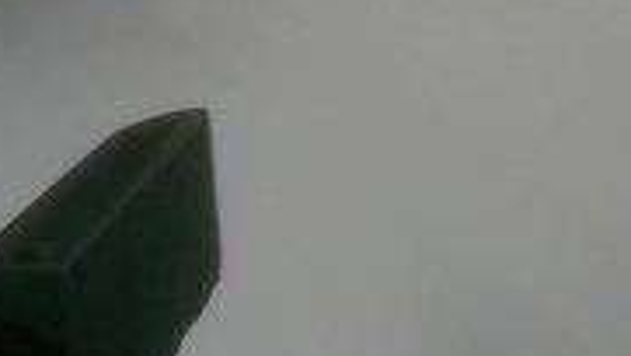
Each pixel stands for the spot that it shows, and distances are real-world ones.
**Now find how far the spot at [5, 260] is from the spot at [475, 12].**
26.6 centimeters

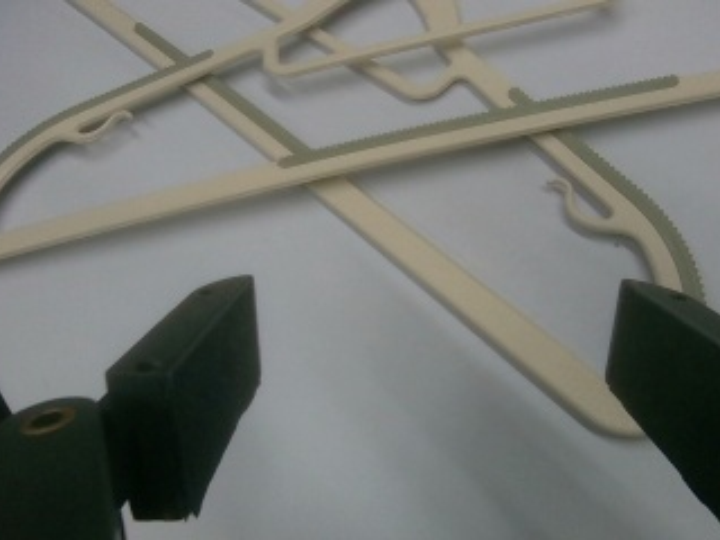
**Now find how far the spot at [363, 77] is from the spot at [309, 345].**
12.1 centimeters

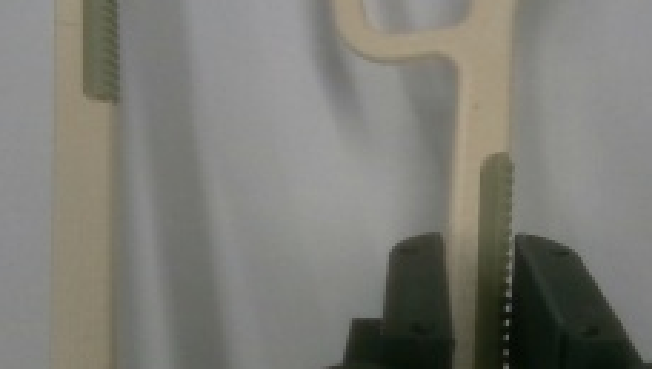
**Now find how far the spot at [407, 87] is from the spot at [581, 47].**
4.2 centimeters

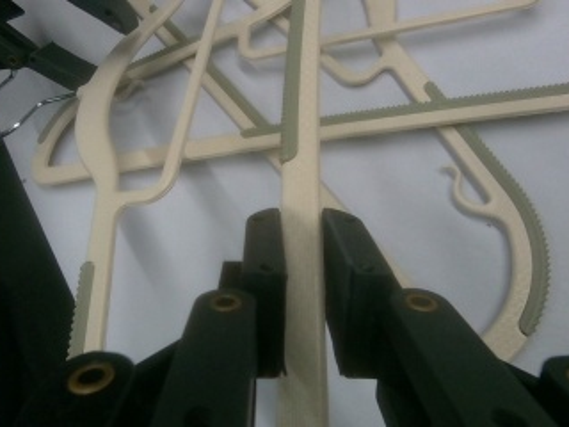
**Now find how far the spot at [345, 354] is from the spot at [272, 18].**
21.5 centimeters

